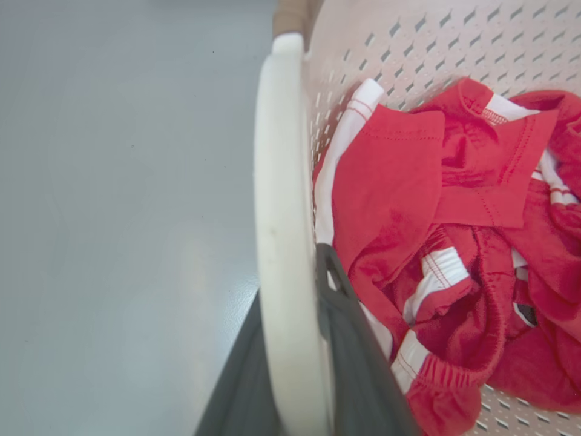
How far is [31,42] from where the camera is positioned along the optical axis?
0.28m

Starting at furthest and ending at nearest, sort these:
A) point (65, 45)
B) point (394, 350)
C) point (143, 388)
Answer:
point (65, 45), point (143, 388), point (394, 350)

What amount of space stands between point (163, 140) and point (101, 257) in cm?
11.0

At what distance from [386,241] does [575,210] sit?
134 mm

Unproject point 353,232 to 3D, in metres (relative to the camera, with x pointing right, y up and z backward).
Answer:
(0.031, -0.007, -0.143)

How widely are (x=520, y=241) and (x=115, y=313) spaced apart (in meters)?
0.30

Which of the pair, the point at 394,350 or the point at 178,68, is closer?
the point at 394,350

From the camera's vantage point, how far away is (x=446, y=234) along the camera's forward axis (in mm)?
160

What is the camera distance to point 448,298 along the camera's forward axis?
154 millimetres

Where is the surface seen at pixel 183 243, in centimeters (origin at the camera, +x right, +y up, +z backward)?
(-8.8, -2.1, -24.9)

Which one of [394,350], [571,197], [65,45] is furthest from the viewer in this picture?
[65,45]

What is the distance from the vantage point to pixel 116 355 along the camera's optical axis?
236 mm

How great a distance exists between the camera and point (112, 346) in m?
0.24

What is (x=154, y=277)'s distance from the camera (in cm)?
24.6

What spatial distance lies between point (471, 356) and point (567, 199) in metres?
0.13

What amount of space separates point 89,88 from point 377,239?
0.932ft

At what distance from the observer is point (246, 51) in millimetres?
269

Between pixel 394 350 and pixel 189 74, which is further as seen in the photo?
pixel 189 74

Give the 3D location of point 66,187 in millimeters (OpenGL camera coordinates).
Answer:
(-190, 26, -259)

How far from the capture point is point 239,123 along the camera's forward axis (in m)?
0.26

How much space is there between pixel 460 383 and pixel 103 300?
258 millimetres

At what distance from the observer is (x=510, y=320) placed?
176 millimetres

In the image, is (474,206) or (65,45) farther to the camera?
(65,45)
